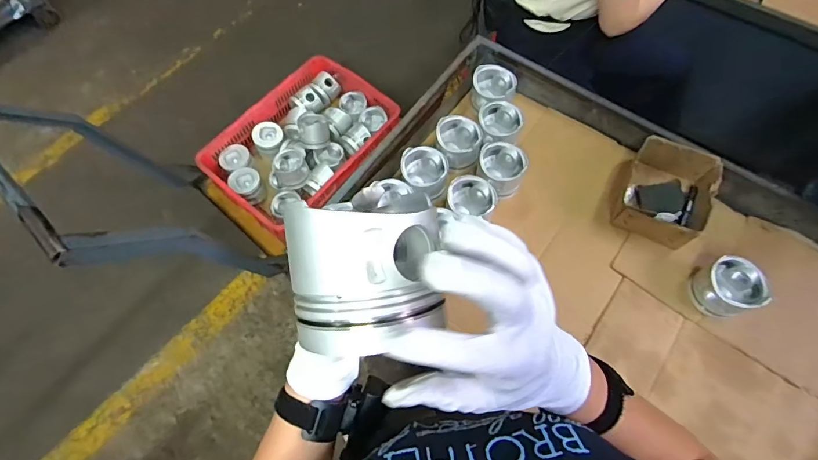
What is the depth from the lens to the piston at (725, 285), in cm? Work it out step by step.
Edges: (689, 289), (770, 289)
Physical span across the line of sight ≈ 15.9 cm
Span in the image = 770 − 689 = 81 px
Focal length ≈ 420 px
Distance from the camera = focal length × physical span ÷ span in the image = 420 × 15.9 ÷ 81 = 82.4 cm
